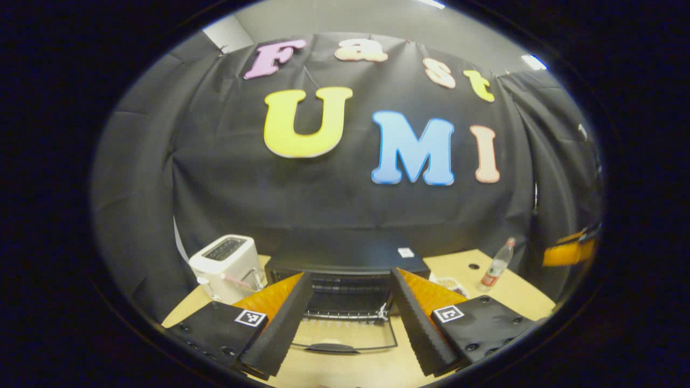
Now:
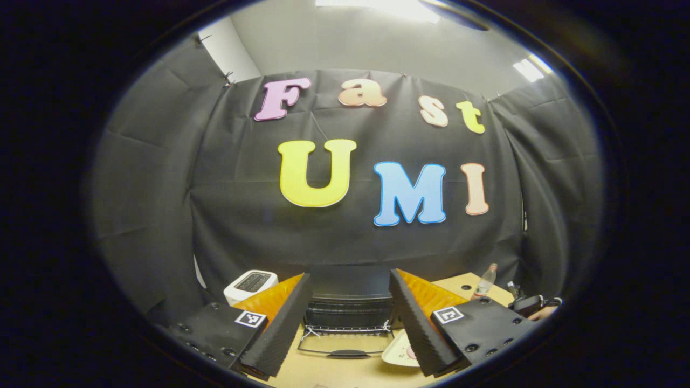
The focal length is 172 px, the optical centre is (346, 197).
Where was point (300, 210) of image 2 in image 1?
[285, 164]
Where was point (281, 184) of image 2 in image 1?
[265, 134]
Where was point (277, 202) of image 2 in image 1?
[261, 155]
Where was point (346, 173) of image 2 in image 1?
[340, 120]
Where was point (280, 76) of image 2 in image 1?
[274, 41]
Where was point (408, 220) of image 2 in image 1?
[412, 178]
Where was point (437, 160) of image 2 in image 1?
[444, 117]
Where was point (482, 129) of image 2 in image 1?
[491, 98]
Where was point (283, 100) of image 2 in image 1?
[275, 59]
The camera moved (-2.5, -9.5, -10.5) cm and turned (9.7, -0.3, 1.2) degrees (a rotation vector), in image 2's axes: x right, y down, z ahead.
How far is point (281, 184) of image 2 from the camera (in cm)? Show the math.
In image 1: (265, 134)
Lens distortion: too large to triangulate
Estimated depth ≈ 71.3 cm
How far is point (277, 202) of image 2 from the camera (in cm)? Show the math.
In image 1: (261, 155)
Lens distortion: too large to triangulate
Estimated depth ≈ 71.5 cm
